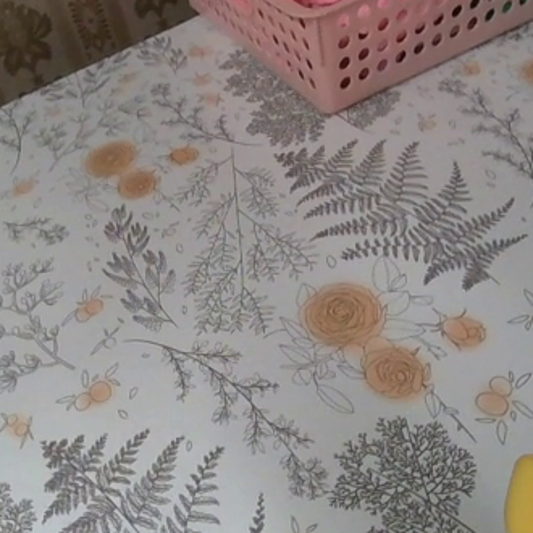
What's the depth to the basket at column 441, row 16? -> roughly 412 mm
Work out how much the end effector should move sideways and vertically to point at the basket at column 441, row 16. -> right by 169 mm, then up by 36 mm
